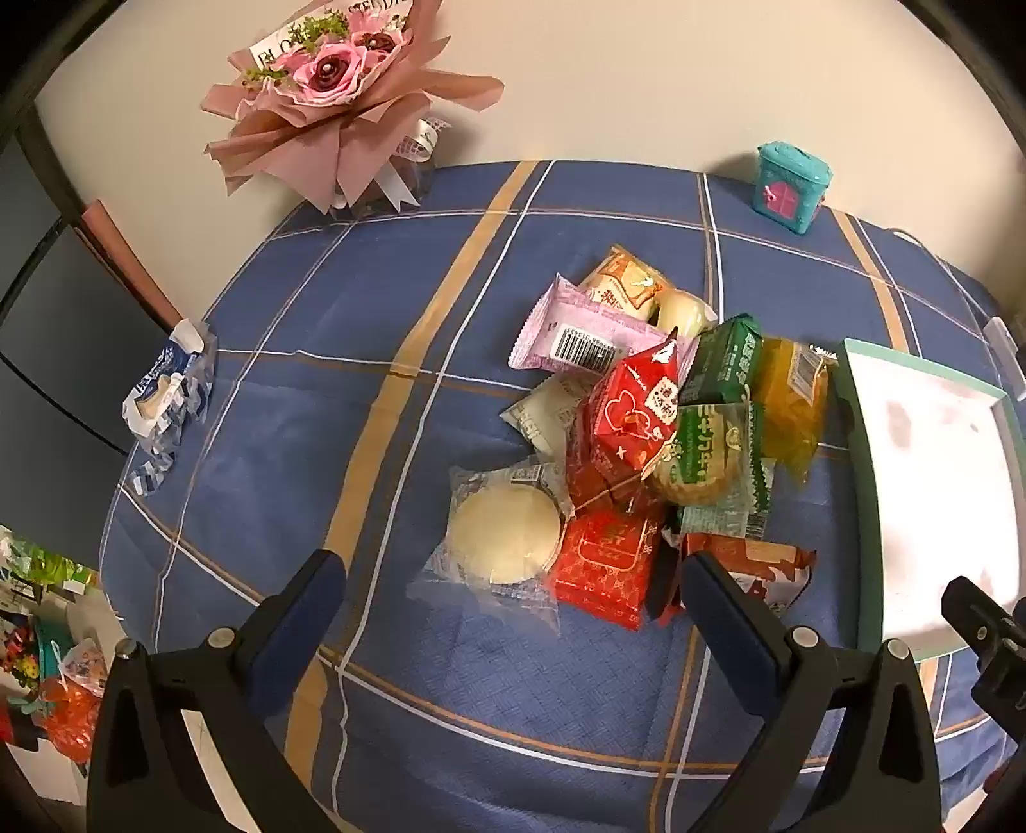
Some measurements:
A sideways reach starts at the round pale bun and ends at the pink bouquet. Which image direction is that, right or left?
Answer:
left
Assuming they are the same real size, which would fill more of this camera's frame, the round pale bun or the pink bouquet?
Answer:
the round pale bun
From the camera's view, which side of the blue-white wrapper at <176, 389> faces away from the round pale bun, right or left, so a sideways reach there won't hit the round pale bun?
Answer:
left
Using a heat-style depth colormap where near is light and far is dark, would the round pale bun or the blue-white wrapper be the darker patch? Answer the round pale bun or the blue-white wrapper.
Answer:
the blue-white wrapper
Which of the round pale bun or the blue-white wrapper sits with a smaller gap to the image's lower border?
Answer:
the round pale bun
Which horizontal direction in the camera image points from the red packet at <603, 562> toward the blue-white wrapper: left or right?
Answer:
left
